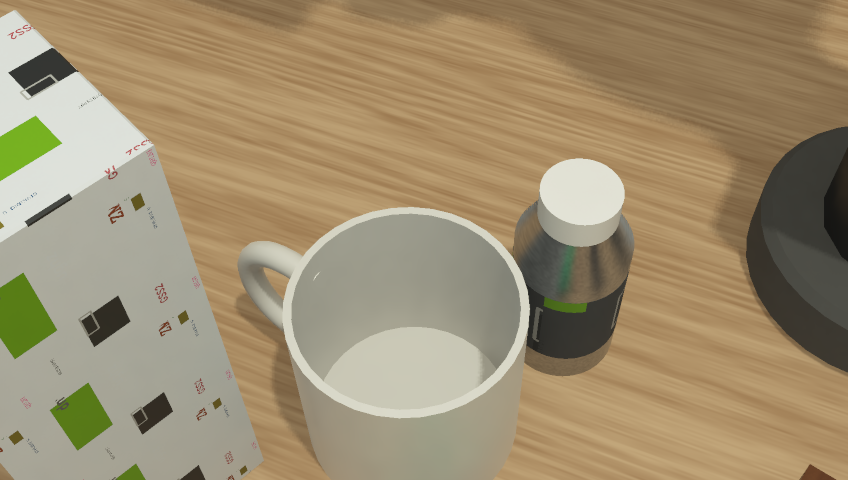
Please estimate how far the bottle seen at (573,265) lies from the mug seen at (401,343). 9.7 centimeters
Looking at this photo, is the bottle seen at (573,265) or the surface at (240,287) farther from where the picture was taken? the surface at (240,287)
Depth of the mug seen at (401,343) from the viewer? 44.8 centimeters
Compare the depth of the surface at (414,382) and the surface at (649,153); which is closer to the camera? the surface at (414,382)
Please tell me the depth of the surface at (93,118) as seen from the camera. 26.9 centimeters
